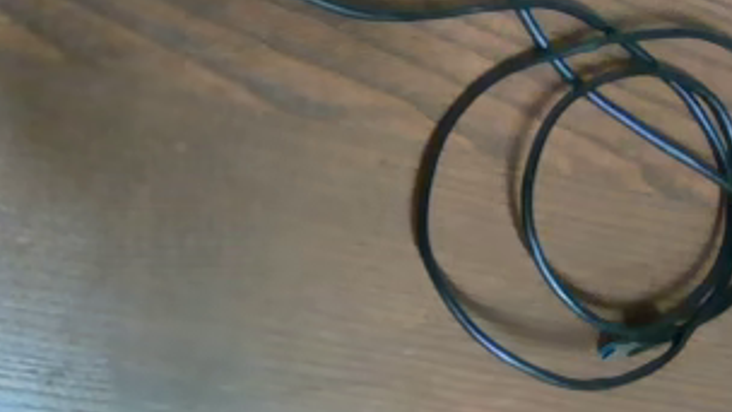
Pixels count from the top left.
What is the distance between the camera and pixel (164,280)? 275mm.
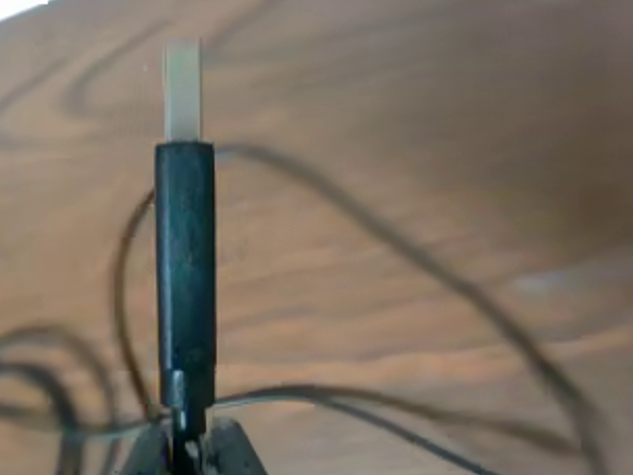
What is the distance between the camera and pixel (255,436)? 372mm.
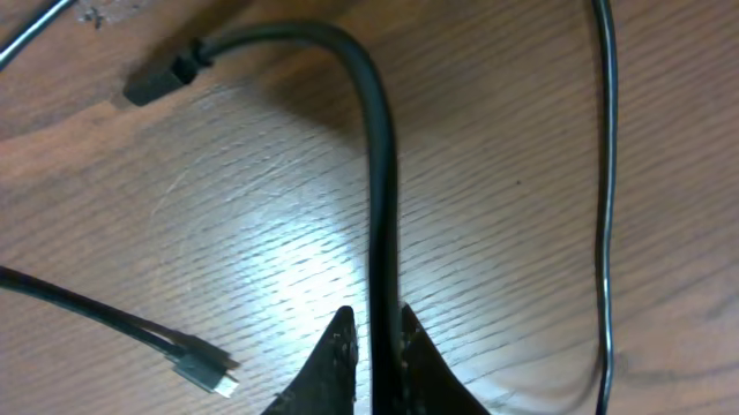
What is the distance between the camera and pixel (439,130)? 141mm.
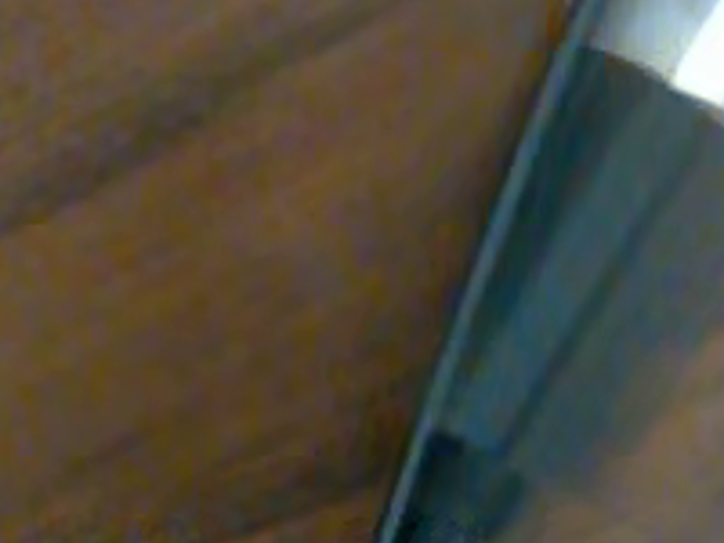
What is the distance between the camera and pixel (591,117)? 91mm.
